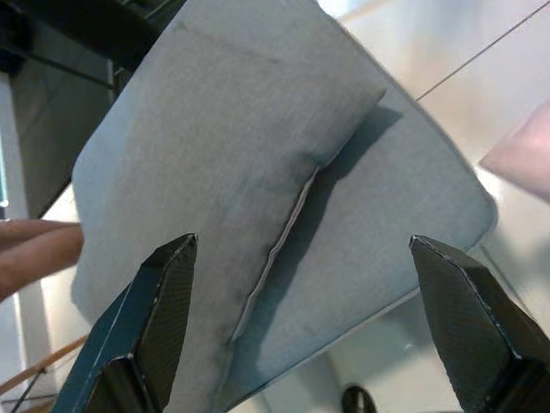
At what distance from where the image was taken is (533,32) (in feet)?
2.105

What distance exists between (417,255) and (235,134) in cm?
23.6

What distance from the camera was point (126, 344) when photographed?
2.65 inches

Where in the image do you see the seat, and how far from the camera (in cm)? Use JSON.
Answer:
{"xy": [418, 212], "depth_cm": 33.3}

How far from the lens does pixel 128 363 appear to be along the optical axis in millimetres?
66

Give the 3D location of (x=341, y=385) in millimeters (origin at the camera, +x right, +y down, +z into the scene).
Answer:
(137, 371, 746)

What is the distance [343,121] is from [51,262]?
2.870 feet

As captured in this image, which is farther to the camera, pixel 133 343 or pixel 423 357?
pixel 423 357

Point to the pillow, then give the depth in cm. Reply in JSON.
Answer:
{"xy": [222, 168], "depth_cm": 31.7}

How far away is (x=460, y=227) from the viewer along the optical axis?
0.319 meters

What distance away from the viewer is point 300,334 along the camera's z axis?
37.8 centimetres

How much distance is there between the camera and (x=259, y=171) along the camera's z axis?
31.2 centimetres

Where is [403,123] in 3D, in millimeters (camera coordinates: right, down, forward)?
(128, -83, 356)

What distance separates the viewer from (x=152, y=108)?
1.259ft

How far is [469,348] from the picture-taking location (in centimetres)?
8.1

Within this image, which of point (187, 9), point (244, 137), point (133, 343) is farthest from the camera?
point (187, 9)

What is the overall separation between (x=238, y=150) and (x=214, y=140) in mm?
30

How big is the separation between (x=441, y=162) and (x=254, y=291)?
0.710 feet

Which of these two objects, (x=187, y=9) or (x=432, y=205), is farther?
(x=187, y=9)
